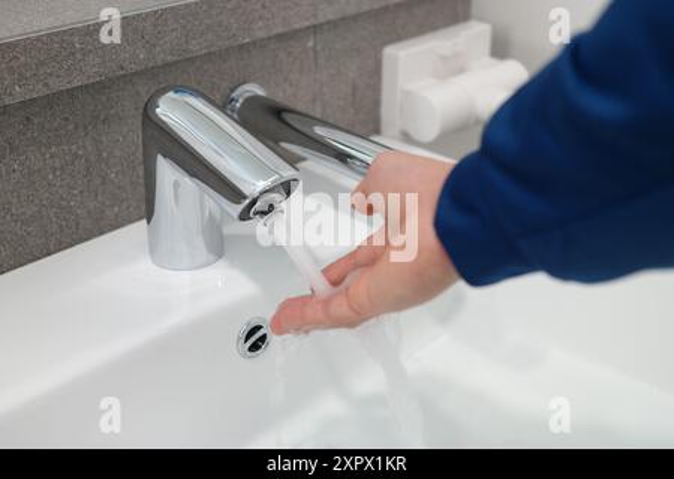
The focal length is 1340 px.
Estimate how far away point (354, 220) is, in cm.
95.1
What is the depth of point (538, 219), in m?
0.63
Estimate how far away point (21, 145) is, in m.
0.84
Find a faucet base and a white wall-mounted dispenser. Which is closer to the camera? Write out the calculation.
Faucet base: pixel (183, 222), depth ≈ 87.8 cm
White wall-mounted dispenser: pixel (445, 83), depth ≈ 104.9 cm
Depths: 87.8 < 104.9
Closer to the camera: faucet base
